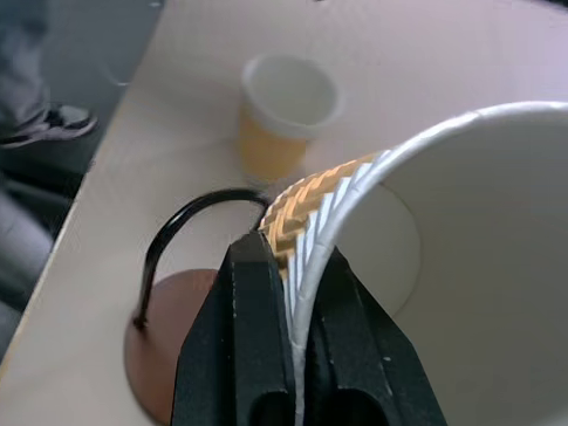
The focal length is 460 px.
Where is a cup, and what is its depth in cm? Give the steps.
Position in the image: (273, 141)
Opposite edges: (286, 176), (294, 56)
Size in the image = sqrt((294 - 286)^2 + (176 - 56)^2) = 120 px
Actual size ≈ 9.5 cm
Distance from the camera = focal length * actual size / size in the image = 460 * 9.5 / 120 = 36.4 cm
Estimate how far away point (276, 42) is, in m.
0.488
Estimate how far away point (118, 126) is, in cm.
38.4
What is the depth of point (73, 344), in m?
0.287
